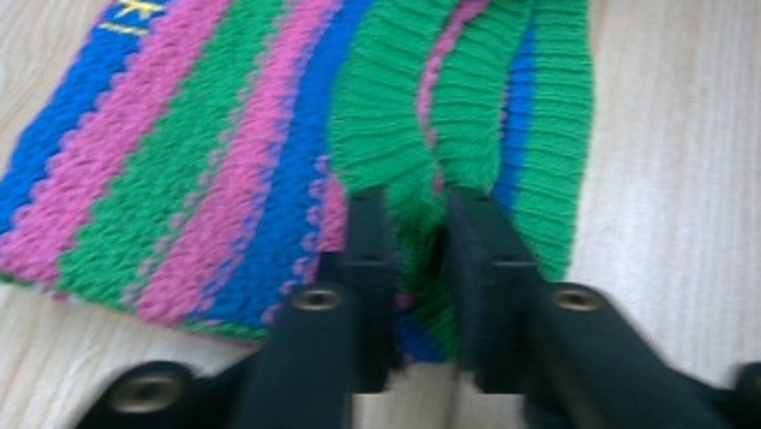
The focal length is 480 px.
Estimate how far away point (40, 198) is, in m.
0.12
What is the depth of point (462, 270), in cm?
8.6
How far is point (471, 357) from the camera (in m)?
0.08
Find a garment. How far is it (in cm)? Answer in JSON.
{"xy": [272, 90], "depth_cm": 13.1}
